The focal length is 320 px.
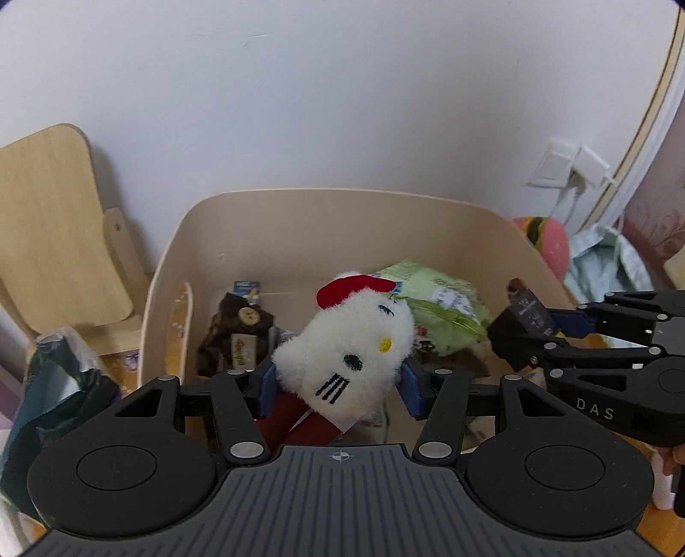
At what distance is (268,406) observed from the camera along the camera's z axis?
107mm

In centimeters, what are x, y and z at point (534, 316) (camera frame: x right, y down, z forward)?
(12.2, 2.3, 17.7)

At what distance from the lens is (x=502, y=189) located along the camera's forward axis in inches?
16.47

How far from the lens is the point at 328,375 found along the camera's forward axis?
121mm

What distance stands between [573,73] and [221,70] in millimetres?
437

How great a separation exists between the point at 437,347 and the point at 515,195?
34.6 centimetres

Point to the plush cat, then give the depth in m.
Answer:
(347, 356), 0.123 m

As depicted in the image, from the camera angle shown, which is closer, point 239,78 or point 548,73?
point 239,78

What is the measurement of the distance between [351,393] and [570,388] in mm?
97

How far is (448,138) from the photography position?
1.032ft

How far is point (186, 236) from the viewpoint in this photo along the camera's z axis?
0.212 meters

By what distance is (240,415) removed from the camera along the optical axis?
0.075 m

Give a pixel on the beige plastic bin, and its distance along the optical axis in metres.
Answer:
[300, 223], 0.266 metres

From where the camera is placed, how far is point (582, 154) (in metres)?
0.403

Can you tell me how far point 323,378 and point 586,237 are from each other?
0.621 metres

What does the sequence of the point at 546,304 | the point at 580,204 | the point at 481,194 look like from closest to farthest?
the point at 546,304, the point at 481,194, the point at 580,204

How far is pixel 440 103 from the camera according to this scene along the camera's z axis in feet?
0.908

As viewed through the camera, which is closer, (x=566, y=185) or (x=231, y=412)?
(x=231, y=412)

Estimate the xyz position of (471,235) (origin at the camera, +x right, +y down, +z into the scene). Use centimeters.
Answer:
(12.8, -4.5, 29.8)
